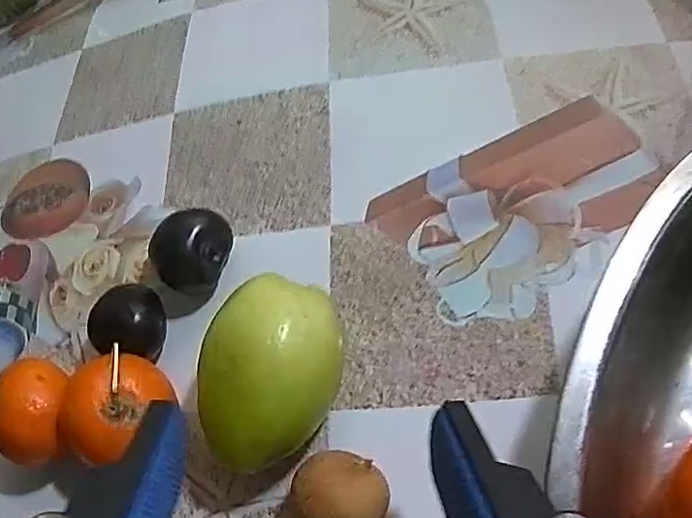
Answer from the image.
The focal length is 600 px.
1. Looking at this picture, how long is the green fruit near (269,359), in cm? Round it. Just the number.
5
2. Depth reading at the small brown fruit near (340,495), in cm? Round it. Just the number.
14
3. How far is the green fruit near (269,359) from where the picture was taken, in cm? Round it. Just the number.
14
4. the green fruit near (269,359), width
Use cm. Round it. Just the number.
4
